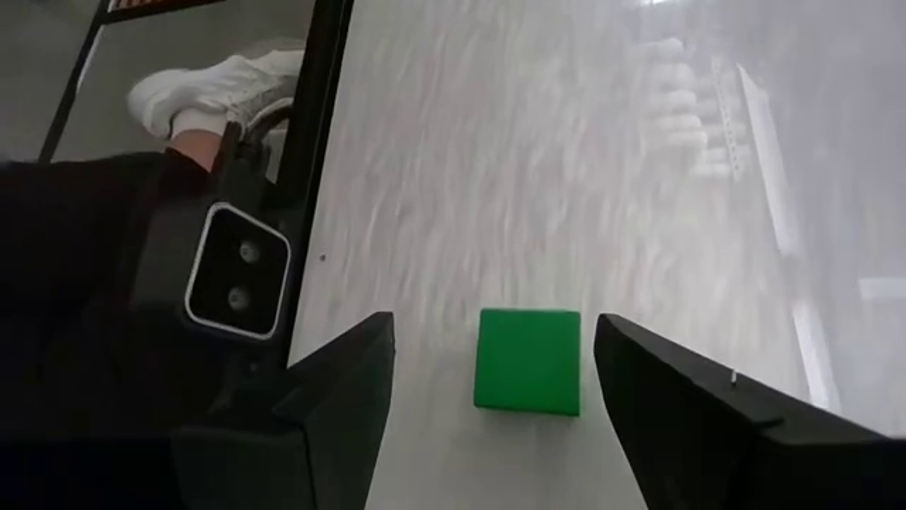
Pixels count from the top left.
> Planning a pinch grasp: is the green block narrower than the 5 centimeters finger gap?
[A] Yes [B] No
[A]
